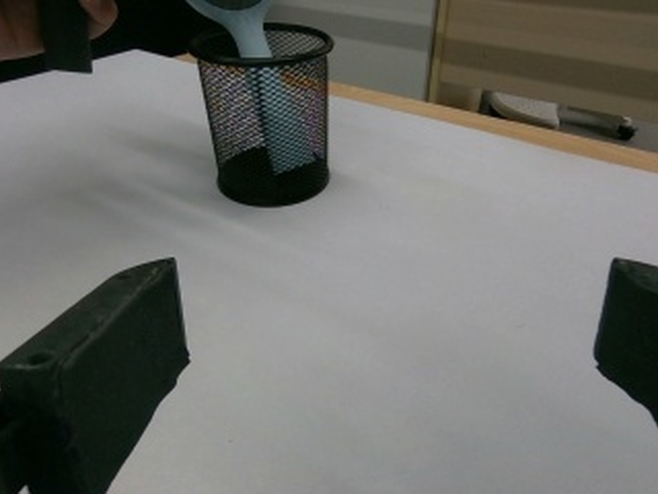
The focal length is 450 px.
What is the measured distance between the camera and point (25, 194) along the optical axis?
32.3cm

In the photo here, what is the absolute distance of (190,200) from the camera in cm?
31.5

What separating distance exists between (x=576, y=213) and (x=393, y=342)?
0.579 feet

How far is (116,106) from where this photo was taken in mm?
462

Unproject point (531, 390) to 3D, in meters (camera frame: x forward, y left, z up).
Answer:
(0.188, -0.087, -0.062)

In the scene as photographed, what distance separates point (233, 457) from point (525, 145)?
34.0cm

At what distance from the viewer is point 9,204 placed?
0.312m

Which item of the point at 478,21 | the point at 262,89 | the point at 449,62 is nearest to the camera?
the point at 262,89

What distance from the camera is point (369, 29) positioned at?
4.837 ft

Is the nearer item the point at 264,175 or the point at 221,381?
the point at 221,381

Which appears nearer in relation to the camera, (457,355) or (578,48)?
(457,355)

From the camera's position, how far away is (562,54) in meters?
1.225

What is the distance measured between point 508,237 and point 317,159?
0.136 meters

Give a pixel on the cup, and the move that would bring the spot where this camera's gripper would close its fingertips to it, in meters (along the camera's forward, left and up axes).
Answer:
(311, 101), offset (0.167, 0.025, 0.097)

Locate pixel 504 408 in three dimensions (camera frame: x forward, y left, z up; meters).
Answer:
(0.181, -0.073, -0.067)

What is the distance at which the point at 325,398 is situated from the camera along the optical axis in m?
0.188

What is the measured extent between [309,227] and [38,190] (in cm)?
20.2

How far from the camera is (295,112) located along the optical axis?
27.5cm
